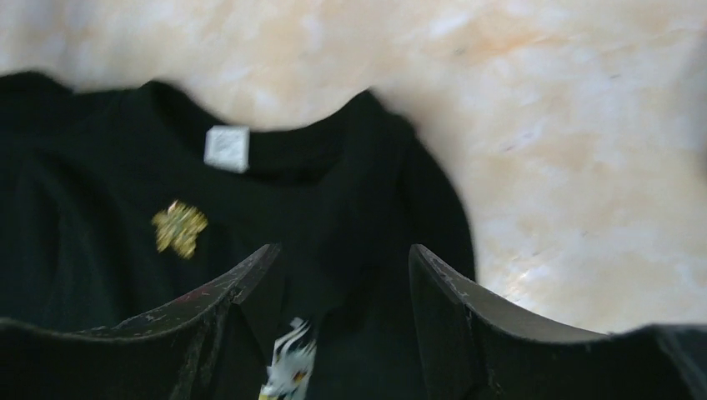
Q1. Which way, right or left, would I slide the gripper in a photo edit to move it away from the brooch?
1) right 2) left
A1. 1

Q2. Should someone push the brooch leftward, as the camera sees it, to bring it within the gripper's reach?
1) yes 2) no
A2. 2

